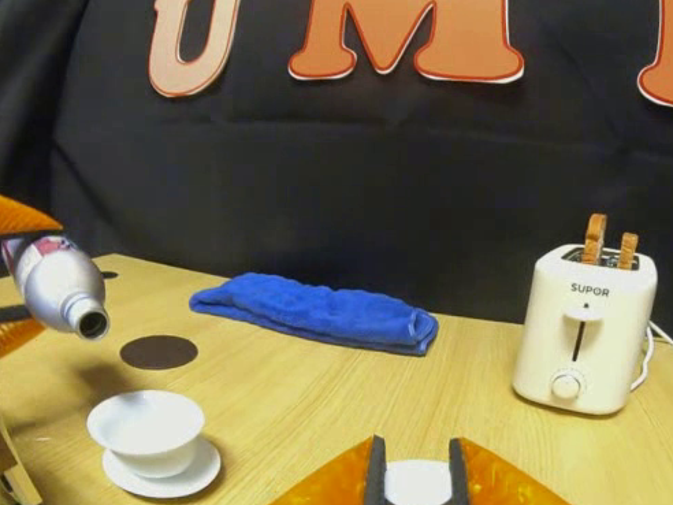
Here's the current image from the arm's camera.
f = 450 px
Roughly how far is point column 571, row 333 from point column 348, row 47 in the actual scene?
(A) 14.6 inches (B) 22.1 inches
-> B
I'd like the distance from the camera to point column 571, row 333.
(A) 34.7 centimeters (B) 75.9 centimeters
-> A
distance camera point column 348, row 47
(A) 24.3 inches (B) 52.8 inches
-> A
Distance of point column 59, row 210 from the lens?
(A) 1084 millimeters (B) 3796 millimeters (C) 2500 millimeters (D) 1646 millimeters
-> A
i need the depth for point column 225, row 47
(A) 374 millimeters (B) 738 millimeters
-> B
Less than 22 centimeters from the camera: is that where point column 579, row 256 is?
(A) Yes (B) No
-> B
